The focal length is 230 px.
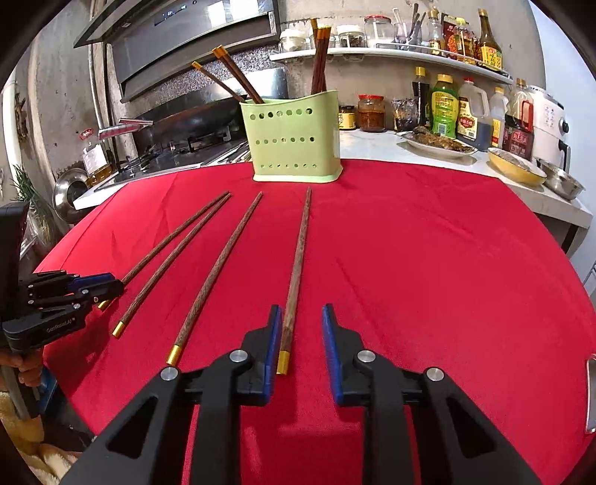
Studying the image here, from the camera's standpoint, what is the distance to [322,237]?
0.223m

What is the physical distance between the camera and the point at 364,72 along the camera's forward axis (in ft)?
1.907

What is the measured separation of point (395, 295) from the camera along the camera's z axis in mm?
159

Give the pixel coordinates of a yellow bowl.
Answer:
[516,172]

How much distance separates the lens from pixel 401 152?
460 millimetres

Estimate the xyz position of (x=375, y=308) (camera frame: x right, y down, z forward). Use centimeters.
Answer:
(5.2, 3.8, 15.3)

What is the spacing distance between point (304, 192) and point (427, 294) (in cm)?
21.1

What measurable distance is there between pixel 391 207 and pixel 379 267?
10.6cm

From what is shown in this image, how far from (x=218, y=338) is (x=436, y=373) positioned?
13.5 centimetres

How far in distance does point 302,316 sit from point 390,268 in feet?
0.273

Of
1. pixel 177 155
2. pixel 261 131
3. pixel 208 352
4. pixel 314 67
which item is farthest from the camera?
pixel 177 155

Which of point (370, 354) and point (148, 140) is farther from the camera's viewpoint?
point (148, 140)

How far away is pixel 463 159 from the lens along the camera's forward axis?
426 mm

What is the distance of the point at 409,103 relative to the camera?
56.7 cm

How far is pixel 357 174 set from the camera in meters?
0.341

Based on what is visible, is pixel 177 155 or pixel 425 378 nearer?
pixel 425 378

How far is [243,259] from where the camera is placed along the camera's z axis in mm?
210

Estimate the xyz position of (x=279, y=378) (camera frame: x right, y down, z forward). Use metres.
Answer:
(-0.013, 0.073, 0.122)
